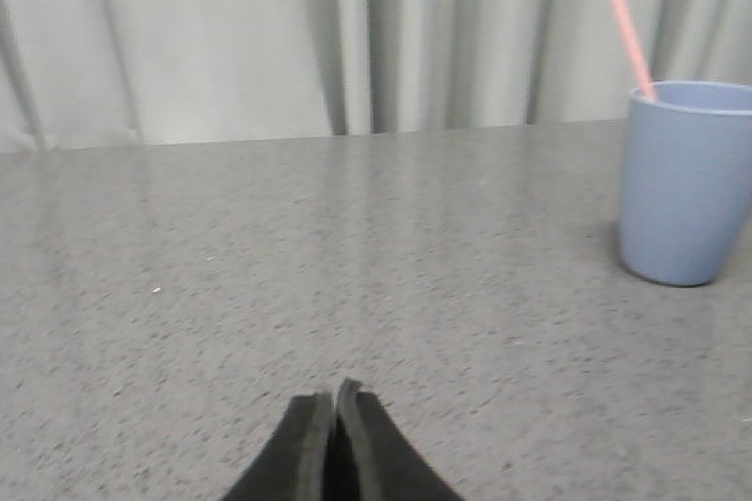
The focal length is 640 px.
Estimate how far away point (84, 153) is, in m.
0.634
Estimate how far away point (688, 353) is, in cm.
32.1
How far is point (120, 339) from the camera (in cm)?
34.0
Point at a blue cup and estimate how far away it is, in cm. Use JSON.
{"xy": [686, 180], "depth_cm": 34.3}
